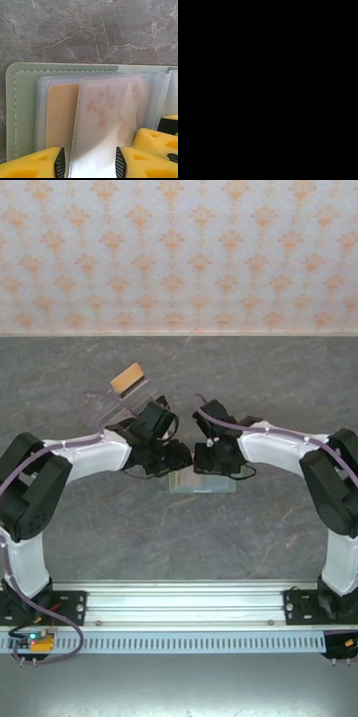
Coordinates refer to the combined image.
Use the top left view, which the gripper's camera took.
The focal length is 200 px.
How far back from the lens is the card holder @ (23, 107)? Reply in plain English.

It's roughly 0.090 metres from the lens.

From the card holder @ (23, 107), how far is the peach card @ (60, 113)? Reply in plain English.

Around 0.017 metres.

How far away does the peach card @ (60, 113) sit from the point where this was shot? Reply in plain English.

Roughly 0.096 metres from the viewpoint.

